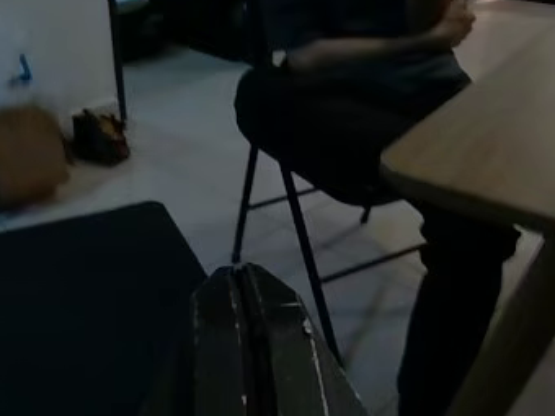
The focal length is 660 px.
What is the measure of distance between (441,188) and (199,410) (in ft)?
1.291

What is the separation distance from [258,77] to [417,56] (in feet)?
1.035

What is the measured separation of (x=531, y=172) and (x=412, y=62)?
2.128 feet

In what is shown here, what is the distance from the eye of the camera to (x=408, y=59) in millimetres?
1081

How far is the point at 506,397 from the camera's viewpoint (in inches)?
24.23

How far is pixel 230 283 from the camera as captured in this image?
9.7 centimetres

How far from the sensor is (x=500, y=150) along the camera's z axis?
0.496 meters

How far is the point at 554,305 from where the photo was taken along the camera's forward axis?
0.568m

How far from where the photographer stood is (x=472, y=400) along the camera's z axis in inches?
24.80

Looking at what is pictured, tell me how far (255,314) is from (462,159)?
0.416 metres

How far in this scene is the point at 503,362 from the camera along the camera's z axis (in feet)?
1.975

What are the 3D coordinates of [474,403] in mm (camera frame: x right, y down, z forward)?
(178, 180, 629)

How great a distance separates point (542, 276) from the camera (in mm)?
567

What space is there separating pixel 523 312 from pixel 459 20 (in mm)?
649

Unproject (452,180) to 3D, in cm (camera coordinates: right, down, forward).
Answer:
(11.4, -1.8, 45.3)

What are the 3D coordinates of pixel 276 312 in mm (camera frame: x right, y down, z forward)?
(0, 14, 89)

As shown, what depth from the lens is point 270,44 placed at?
1.129 meters

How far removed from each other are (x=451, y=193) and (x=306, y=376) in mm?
383
